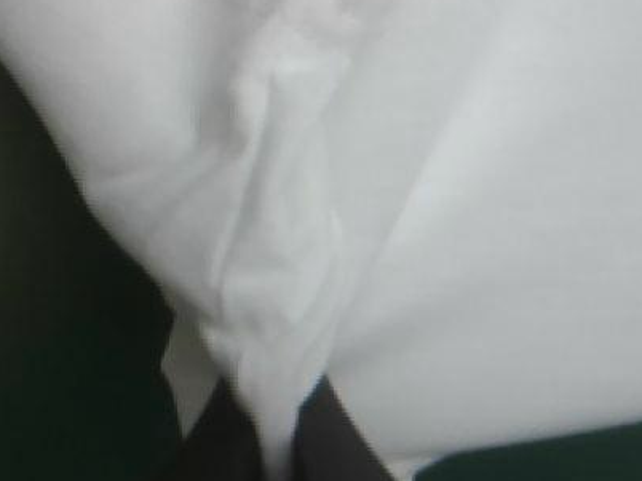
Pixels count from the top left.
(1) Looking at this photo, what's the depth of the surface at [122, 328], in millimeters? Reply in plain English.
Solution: The range from the camera to the surface at [122, 328] is 178 mm.
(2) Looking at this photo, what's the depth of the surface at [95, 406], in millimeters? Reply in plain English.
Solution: The range from the camera to the surface at [95, 406] is 183 mm.
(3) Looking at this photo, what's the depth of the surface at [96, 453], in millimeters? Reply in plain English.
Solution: The range from the camera to the surface at [96, 453] is 186 mm.
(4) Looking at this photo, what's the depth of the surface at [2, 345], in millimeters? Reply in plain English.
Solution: The range from the camera to the surface at [2, 345] is 177 mm.
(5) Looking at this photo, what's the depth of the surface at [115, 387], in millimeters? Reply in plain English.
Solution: The range from the camera to the surface at [115, 387] is 182 mm.
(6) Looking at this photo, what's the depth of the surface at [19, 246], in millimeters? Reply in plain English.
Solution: The range from the camera to the surface at [19, 246] is 171 mm.
